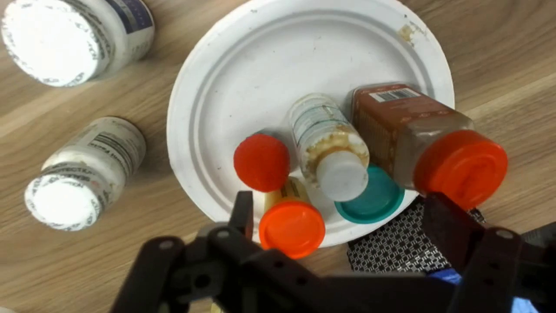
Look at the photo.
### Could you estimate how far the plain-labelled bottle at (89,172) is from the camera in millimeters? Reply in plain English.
The distance from the camera to the plain-labelled bottle at (89,172) comes out to 185 mm.

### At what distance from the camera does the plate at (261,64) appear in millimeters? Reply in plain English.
The estimated depth of the plate at (261,64) from the camera is 230 mm.

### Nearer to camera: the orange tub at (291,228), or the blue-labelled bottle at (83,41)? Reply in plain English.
Depth-wise, of the orange tub at (291,228) and the blue-labelled bottle at (83,41), the nearer is the blue-labelled bottle.

